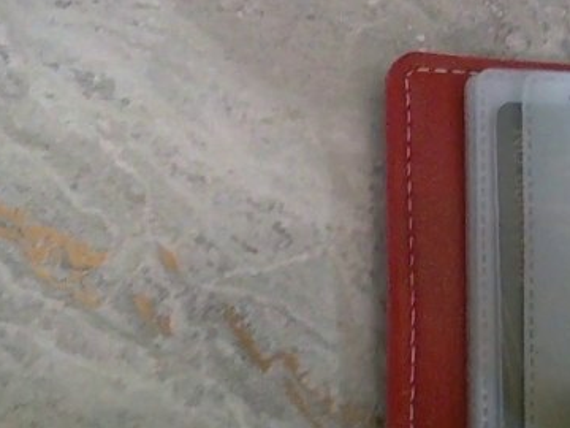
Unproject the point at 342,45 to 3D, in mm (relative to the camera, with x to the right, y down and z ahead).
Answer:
(10, -30, 112)

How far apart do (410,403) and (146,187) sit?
5.7 cm

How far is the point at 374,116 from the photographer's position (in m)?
0.110

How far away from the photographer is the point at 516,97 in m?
0.108

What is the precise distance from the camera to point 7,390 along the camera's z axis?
9.9 centimetres

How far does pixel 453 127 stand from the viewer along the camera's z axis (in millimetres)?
108

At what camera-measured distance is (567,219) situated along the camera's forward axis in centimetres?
10.6

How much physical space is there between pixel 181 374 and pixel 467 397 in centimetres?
4.7

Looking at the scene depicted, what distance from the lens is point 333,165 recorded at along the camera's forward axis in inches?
4.28

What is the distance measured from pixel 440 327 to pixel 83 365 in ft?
0.195

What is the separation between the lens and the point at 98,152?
10.6cm

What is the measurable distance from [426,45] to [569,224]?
40 millimetres

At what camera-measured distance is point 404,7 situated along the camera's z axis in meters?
0.114

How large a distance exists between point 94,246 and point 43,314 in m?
0.014

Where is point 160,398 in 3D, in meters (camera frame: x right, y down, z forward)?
(-0.020, 0.030, 0.101)

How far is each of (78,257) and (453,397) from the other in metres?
0.066

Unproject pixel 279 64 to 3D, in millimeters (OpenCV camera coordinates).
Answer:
(-1, -27, 110)

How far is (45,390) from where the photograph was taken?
0.100 meters
